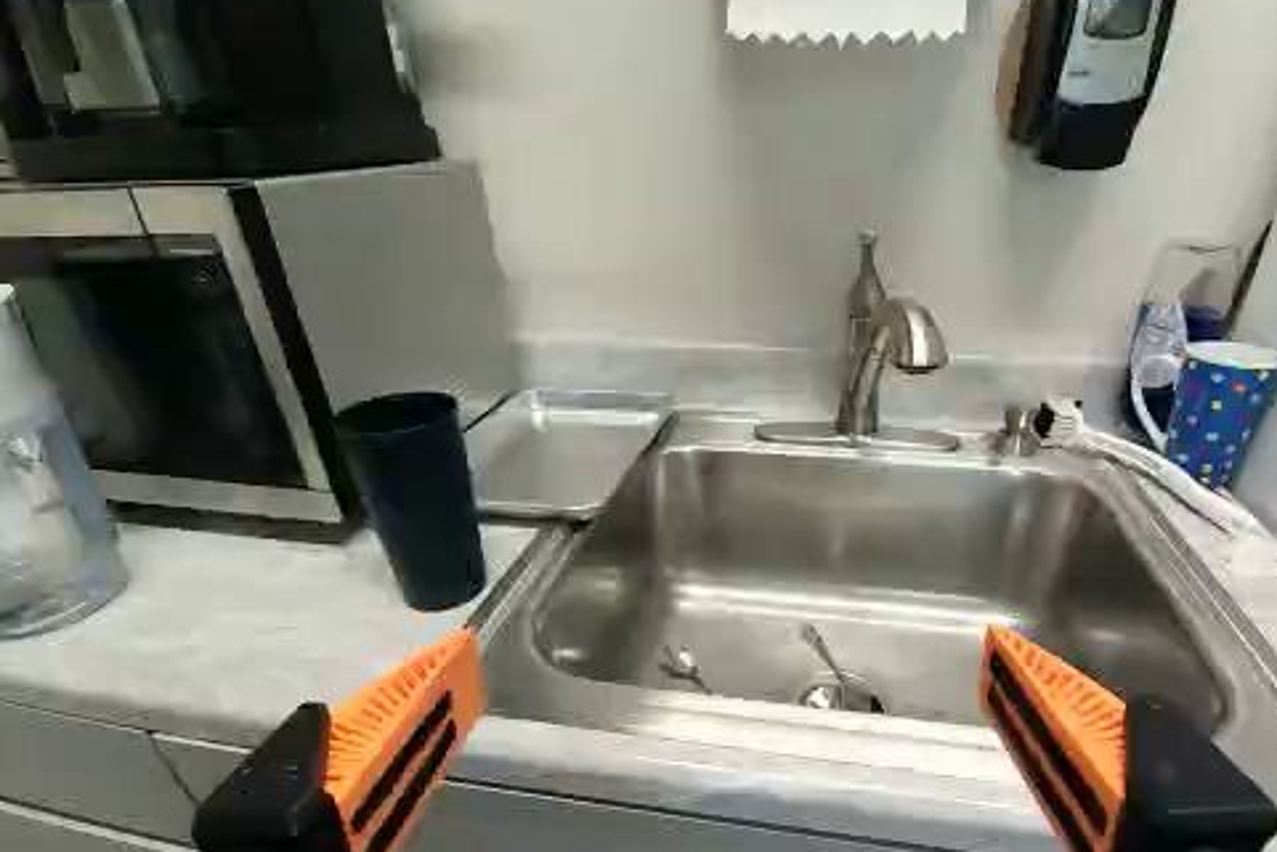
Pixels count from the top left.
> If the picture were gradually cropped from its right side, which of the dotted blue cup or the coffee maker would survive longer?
The coffee maker
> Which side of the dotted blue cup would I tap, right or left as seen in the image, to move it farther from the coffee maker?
Left
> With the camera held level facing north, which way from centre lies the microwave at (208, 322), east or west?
West
